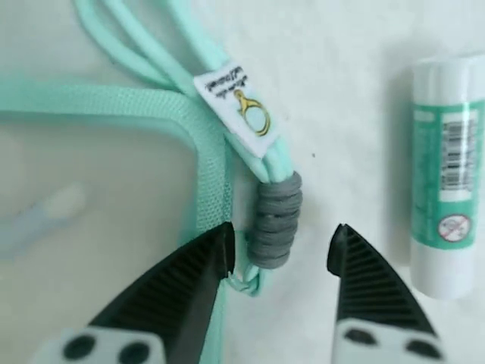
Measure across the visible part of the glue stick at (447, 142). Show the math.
Actual size: about 8.7 cm
Endpoints: (445, 299), (449, 58)
Size in the image = sqrt((449 - 445)^2 + (299 - 58)^2) = 241 px
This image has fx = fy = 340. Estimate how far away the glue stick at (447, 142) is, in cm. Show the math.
Distance = focal length * actual size / size in the image = 340 * 8.7 / 241 = 12.3 cm
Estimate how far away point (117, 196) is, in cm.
14.0
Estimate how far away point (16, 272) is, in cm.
15.6
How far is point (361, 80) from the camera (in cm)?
12.5
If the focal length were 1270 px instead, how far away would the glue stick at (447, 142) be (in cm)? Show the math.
Distance = focal length * actual size / size in the image = 1270 * 8.7 / 241 = 45.8 cm
